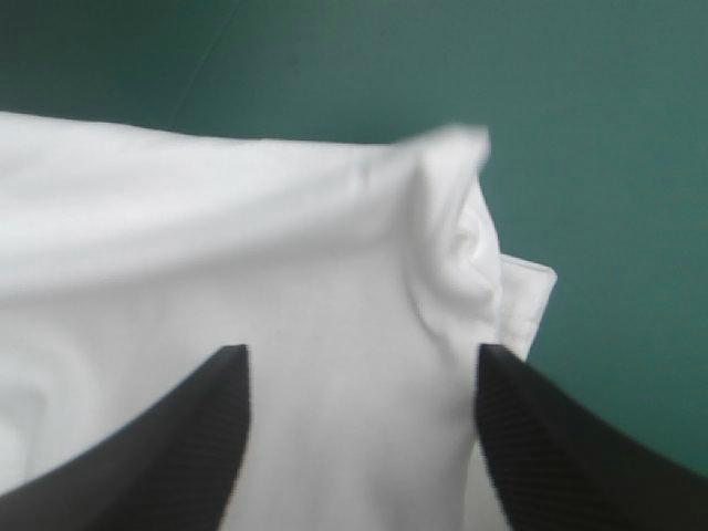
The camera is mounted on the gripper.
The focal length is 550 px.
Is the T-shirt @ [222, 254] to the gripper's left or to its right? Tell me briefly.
It's left for the T-shirt @ [222, 254].
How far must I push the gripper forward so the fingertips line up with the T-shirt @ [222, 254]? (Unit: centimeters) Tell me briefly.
It's 4.7 cm.
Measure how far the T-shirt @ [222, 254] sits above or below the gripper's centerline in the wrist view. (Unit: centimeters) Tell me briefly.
Around 1.2 cm up, I think.
